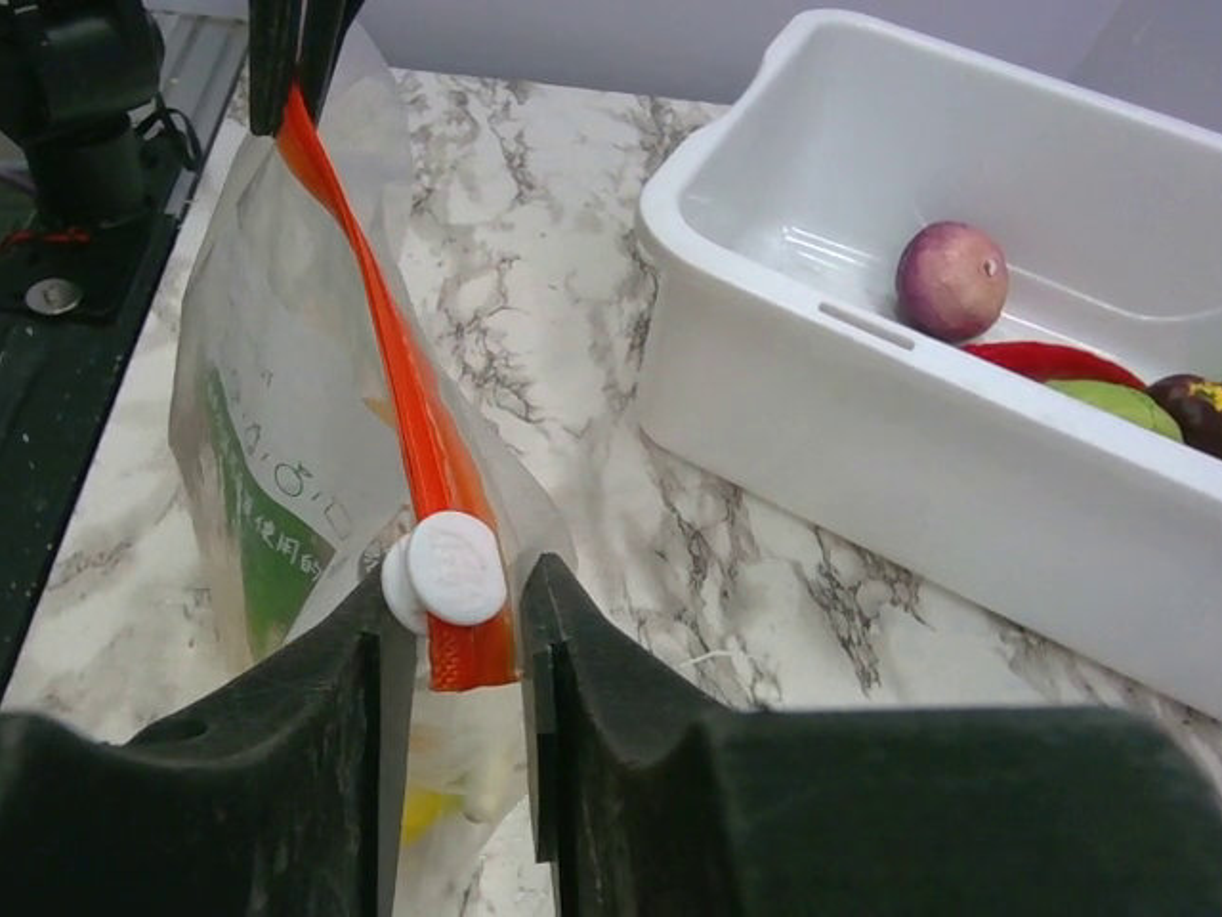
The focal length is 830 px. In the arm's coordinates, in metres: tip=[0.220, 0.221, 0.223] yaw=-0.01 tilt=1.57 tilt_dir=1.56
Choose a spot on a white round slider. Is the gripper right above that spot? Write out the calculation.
White round slider: pixel (459, 568)
Where the gripper would land: (470, 566)
Gap right in the image ≈ -0.004 m
Gap up in the image ≈ -0.016 m
Image right, in the arm's axes = (cos(yaw), sin(yaw)) = (cos(-0.01), sin(-0.01)) = (1.000, -0.010)
Image up, in the arm's axes = (-sin(yaw), cos(yaw)) = (0.010, 1.000)
Move = gap right * image right + gap up * image up = -0.004 * (1.000, -0.010) + (-0.016) * (0.010, 1.000) = (-0.004, -0.016) m
New position = tip + move = (0.220, 0.221) + (-0.004, -0.016) = (0.216, 0.205) m
Distance to move = sqrt((-0.004)^2 + (-0.016)^2) = 0.016 m
Lined up (within 0.02 m)? 0.016 < 0.02, so yes
